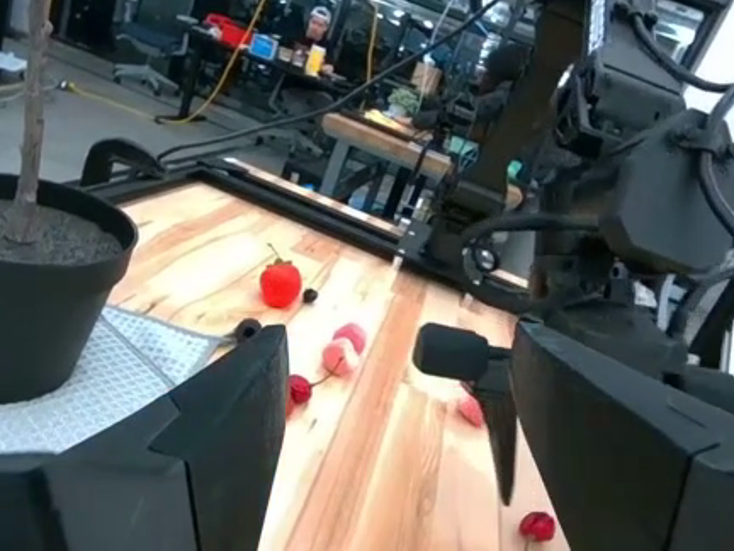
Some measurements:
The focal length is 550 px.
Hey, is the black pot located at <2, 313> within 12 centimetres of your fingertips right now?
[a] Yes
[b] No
b
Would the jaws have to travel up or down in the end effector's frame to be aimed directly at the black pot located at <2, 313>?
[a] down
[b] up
a
